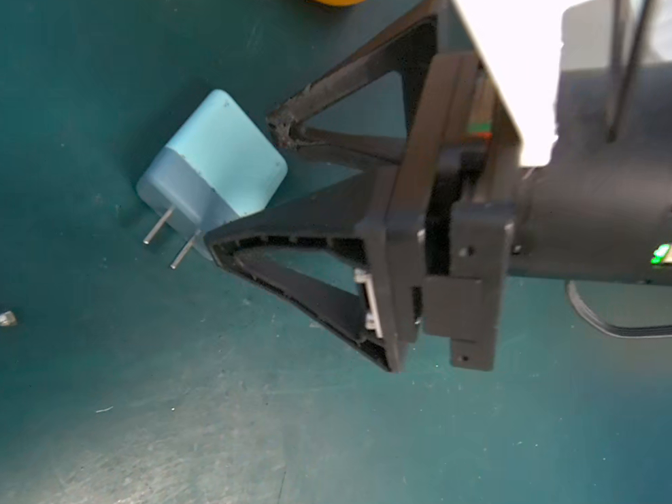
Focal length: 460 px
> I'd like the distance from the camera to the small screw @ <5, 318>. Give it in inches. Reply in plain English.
The distance from the camera to the small screw @ <5, 318> is 5.9 inches.
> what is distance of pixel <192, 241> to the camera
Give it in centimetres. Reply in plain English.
Along the camera's viewing axis, pixel <192, 241> is 18.5 centimetres out.
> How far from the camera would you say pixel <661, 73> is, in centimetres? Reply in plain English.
The camera sees pixel <661, 73> at a depth of 12.3 centimetres.
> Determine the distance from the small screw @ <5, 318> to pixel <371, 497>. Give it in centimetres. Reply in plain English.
The distance of the small screw @ <5, 318> from pixel <371, 497> is about 19.0 centimetres.
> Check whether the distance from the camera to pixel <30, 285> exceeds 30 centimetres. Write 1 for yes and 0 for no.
0
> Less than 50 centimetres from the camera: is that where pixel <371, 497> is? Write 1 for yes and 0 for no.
1
